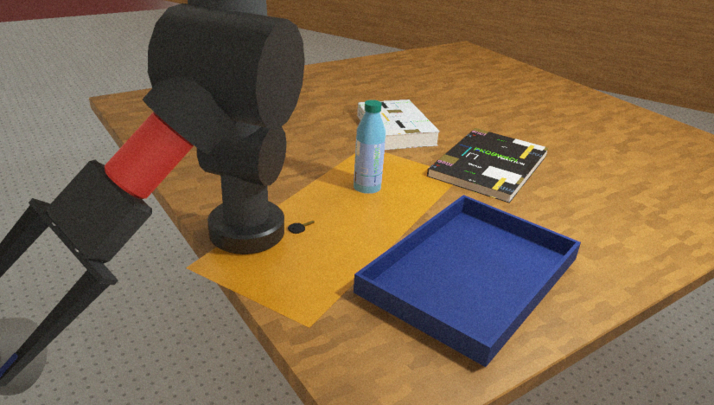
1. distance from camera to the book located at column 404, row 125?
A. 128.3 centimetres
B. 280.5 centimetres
A.
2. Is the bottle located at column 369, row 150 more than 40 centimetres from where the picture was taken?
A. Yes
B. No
A.
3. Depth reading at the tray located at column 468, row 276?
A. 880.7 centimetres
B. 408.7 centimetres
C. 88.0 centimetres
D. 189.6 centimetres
C.
